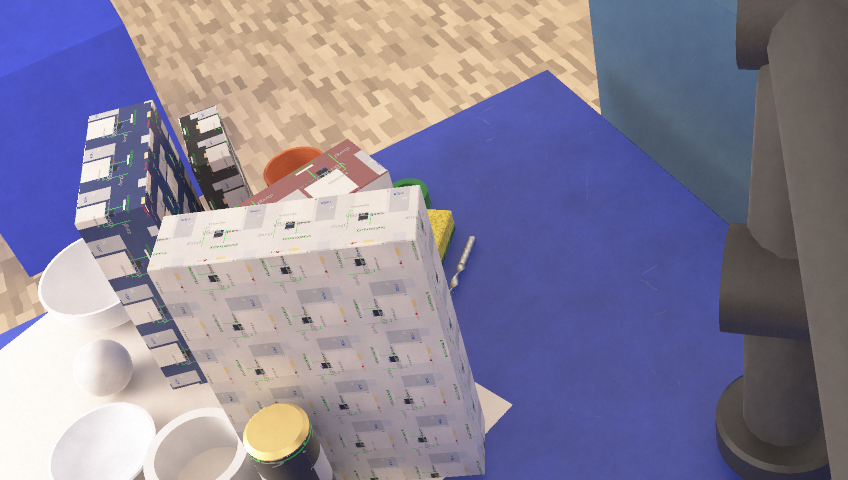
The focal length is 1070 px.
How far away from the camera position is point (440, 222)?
110.6 cm

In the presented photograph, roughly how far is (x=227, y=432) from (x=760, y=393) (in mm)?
464

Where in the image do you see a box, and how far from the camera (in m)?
[130,219], 0.898 m

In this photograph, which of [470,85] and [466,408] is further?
[470,85]

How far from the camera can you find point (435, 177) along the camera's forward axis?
1200mm

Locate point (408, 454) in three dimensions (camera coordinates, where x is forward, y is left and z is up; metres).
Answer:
(0.895, 0.013, -0.179)

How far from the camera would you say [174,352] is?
39.92 inches

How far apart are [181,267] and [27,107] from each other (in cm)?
178.1

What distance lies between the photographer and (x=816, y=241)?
56.0 cm

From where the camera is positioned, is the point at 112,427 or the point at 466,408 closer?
the point at 466,408

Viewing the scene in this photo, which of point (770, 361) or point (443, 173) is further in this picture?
point (443, 173)

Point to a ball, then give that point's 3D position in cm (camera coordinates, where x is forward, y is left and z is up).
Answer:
[102, 368], at (102.6, 30.8, -12.3)

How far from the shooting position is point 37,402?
1.078m

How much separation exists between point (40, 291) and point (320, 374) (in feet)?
1.422

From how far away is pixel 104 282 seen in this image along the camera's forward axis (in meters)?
1.175

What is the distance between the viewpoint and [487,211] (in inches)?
45.02

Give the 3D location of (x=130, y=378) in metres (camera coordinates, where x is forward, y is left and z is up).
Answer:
(1.056, 0.290, -0.137)

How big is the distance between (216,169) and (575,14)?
6.802 ft

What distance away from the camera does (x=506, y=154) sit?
120.4 cm
